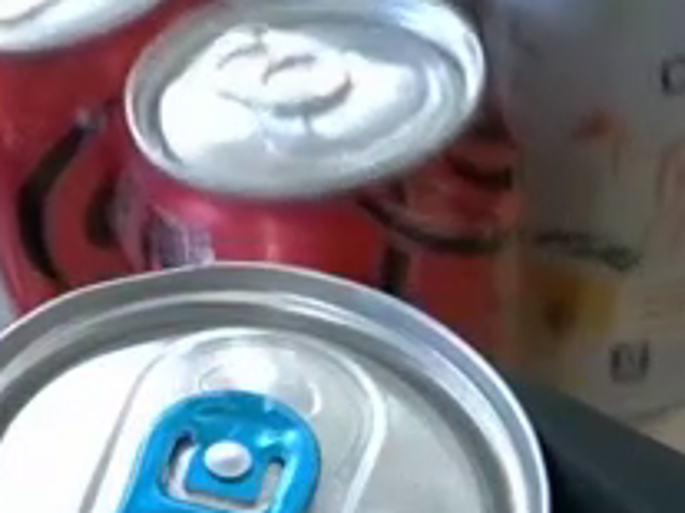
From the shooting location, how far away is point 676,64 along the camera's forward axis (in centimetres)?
19.7

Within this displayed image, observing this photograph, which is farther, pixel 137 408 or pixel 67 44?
pixel 67 44

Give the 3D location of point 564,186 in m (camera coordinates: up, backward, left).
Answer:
(0.014, -0.222, -0.041)

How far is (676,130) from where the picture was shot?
0.680ft

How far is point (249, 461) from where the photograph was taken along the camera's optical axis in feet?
0.276

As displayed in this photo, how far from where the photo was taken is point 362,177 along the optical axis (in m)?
0.149

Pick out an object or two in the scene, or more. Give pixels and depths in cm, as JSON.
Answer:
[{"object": "blue-tabbed can", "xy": [233, 504], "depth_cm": 8.2}]

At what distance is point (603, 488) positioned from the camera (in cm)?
8.4

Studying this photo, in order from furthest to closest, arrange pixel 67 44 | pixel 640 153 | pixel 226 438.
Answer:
pixel 640 153
pixel 67 44
pixel 226 438

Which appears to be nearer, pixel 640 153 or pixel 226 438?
pixel 226 438

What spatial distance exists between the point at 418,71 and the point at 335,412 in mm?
86

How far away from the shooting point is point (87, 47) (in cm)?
18.4

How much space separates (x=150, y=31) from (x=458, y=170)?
0.216 feet

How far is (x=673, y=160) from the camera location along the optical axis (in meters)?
0.212

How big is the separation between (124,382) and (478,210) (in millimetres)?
83

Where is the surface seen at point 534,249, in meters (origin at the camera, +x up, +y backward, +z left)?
(0.002, -0.239, -0.039)

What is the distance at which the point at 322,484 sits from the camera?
0.085m

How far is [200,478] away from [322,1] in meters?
0.115
